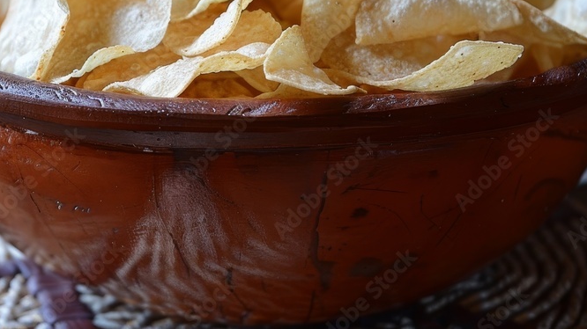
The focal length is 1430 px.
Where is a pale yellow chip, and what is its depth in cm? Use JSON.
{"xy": [431, 9], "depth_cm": 46.5}
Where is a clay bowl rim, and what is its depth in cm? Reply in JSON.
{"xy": [216, 112], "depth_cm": 41.5}
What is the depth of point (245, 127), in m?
0.418
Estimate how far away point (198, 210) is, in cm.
44.2
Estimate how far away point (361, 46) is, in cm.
46.9
